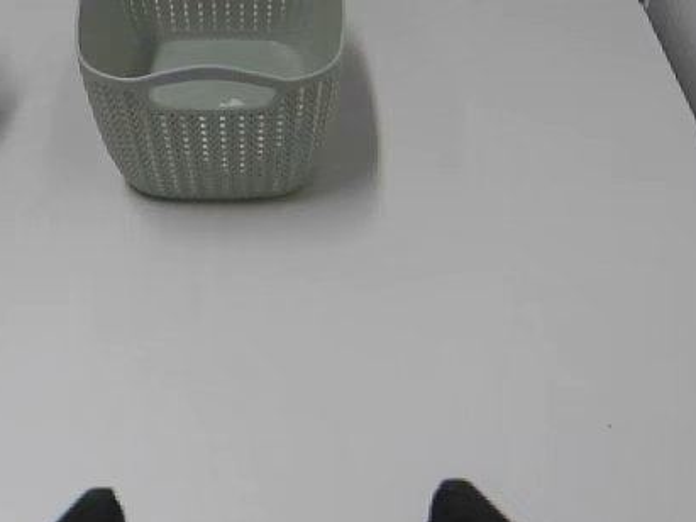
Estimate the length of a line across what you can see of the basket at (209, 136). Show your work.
Physical size ≈ 13.3 cm
Edges: (88, 99), (337, 99)
Size in pixels = 337 - 88 = 249 px
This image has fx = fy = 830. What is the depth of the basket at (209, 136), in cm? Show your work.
Depth = focal length * physical size / size in pixels = 830 * 13.3 / 249 = 44.3 cm
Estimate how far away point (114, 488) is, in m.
0.371
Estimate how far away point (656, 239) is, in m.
0.472
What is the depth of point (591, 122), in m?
0.536
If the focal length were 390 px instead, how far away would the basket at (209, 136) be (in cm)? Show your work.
Depth = focal length * physical size / size in pixels = 390 * 13.3 / 249 = 20.8 cm
